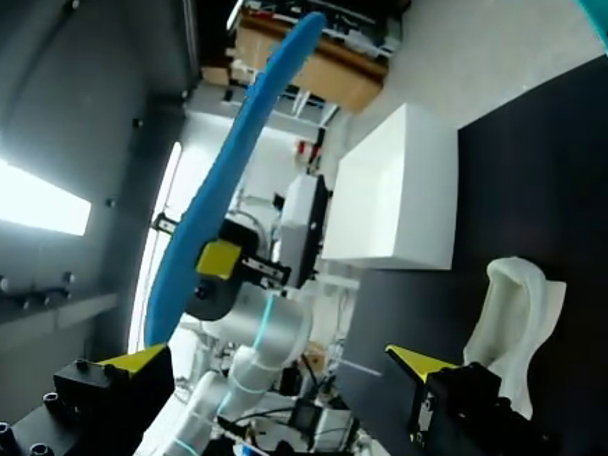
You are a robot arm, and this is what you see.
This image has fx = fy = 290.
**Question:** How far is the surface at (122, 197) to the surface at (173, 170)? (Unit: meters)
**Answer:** 1.06

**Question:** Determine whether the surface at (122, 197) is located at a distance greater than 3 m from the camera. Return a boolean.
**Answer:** true

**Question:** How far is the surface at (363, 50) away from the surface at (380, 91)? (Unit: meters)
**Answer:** 0.55

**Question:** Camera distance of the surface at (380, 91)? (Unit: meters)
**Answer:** 3.13

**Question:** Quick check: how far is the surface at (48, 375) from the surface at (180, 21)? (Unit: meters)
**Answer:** 5.37

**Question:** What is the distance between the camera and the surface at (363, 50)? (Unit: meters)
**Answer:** 3.04

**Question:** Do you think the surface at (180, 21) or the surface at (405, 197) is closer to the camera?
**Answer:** surface at (405, 197)

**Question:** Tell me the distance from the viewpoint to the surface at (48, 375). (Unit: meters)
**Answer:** 2.54

